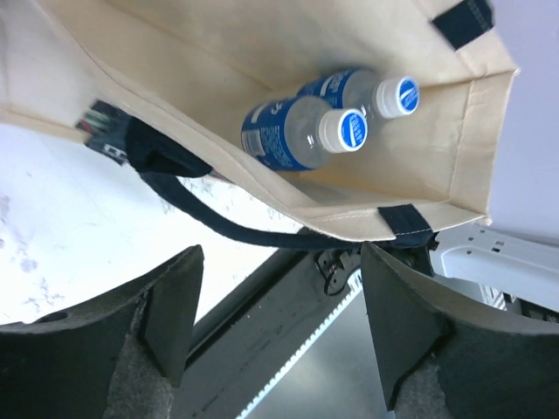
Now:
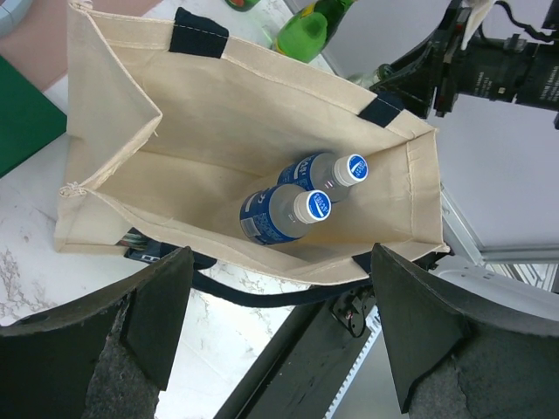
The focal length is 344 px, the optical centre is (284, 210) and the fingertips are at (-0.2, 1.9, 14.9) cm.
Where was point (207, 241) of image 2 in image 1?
[203, 139]
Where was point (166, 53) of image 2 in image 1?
out of view
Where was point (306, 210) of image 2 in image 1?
[337, 132]
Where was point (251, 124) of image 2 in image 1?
[283, 6]
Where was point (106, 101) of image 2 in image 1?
out of view
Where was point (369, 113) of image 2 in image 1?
[446, 22]
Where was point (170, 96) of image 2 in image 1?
out of view
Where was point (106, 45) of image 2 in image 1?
out of view
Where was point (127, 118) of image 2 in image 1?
out of view
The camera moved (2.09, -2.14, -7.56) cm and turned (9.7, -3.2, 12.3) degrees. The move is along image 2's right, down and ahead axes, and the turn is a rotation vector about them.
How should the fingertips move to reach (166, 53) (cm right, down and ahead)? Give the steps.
In image 1: out of view, so can't triangulate
Estimated depth ≈ 24.2 cm
Right of the camera ≈ -8.4 cm
Down from the camera ≈ -11.2 cm
Offset = (right, down, depth) − fingertips = (-8.4, -11.2, 24.2) − (-0.2, 1.9, 14.9) = (-8.2, -13.1, 9.3) cm
Between the fingers? no
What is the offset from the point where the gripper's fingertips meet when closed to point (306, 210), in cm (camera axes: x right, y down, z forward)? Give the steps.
In image 1: (337, 132)
Lens distortion: small
Corrected for the turn = (337, 132) rotated by (-9.7, 3.2, -12.3) degrees = (344, 179)
Parallax in x = 344 − 306 = 38 px
Pixels from centre = 344 − 284 = 60 px
Depth = (focal length × move right − pixels from centre × move ahead) / parallax = (344 × 2.09 − 60 × (-7.56)) / 38 = (718.96 − (-453.6)) / 38 = 1172.56 / 38 = 30.9 cm
Right of the camera = (x − centre x) × depth / focal length = (306 − 284) × 30.9 / 344 = 2.0 cm
Down from the camera = (y − centre y) × depth / focal length = (210 − 210) × 30.9 / 344 = 0.0 cm
Offset = (right, down, depth) − fingertips = (2.0, 0.0, 30.9) − (-0.2, 1.9, 14.9) = (2.2, -1.9, 16.0) cm
Between the fingers? no
